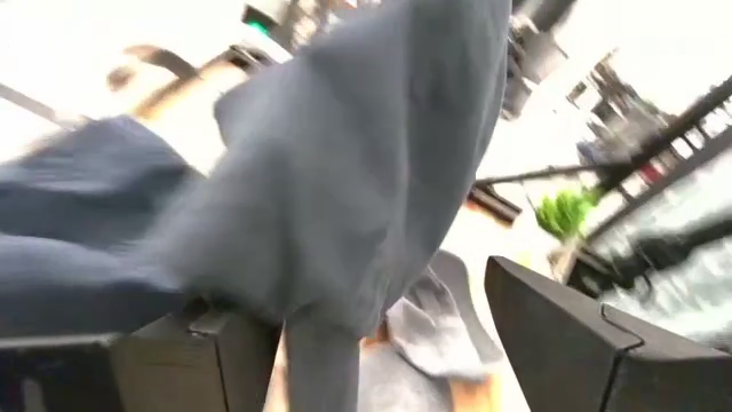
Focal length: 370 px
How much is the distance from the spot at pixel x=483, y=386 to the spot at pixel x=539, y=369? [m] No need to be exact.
Roughly 0.41 m.
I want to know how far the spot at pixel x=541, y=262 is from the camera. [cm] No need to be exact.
Depth: 75 cm.
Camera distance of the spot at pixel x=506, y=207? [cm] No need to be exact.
Maybe 80 cm.
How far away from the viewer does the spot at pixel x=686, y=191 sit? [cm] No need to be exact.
It's roughly 226 cm from the lens.
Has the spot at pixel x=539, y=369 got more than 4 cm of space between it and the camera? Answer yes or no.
Yes.
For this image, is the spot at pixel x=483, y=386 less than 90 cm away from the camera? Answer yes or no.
Yes.
